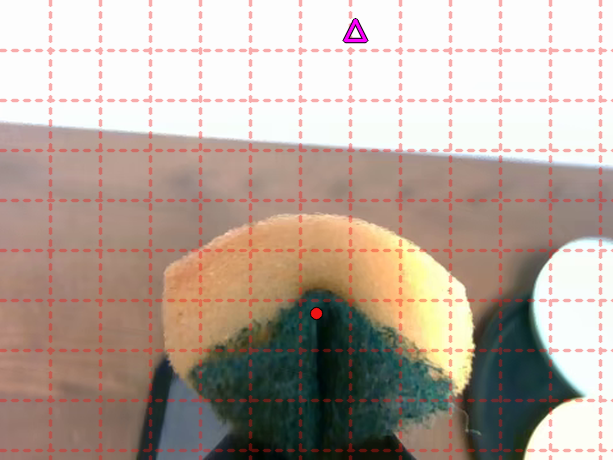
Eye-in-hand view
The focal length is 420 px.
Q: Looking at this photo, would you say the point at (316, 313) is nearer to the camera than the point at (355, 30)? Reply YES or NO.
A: YES.
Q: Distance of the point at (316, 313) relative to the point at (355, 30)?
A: 486 mm.
